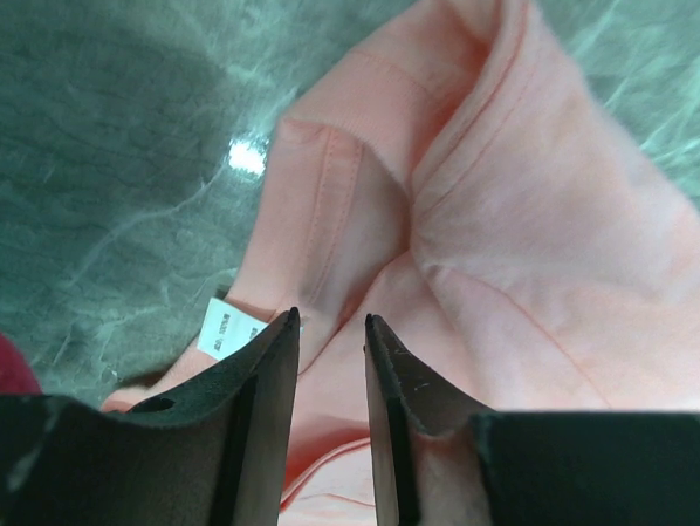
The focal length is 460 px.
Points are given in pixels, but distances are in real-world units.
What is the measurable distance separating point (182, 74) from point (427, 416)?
0.379 ft

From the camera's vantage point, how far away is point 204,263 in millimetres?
163

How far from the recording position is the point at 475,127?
12.5cm

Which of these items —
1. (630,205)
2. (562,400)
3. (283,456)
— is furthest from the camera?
(562,400)

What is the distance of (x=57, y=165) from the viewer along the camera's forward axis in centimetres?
14.4

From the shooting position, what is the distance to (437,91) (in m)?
0.13

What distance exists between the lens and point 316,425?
0.20 meters

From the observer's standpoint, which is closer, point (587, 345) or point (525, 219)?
point (525, 219)

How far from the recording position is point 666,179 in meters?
0.14

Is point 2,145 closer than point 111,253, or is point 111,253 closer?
point 2,145

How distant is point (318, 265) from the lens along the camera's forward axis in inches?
6.31

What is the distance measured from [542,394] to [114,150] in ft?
0.59

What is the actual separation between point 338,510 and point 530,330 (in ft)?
0.45

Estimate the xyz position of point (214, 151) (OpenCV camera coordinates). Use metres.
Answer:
(-0.042, -0.035, 0.143)

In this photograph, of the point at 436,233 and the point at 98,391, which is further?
the point at 98,391

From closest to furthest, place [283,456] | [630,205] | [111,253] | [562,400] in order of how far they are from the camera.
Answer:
1. [283,456]
2. [630,205]
3. [111,253]
4. [562,400]

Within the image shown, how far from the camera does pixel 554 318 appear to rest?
167mm

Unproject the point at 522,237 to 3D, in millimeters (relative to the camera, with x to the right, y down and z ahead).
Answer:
(53, -8, 140)

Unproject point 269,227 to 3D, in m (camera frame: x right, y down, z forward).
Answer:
(-0.027, -0.012, 0.156)

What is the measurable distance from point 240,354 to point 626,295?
0.442ft

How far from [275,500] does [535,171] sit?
111mm

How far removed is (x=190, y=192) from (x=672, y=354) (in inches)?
7.42

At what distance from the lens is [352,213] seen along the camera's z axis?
0.498 ft
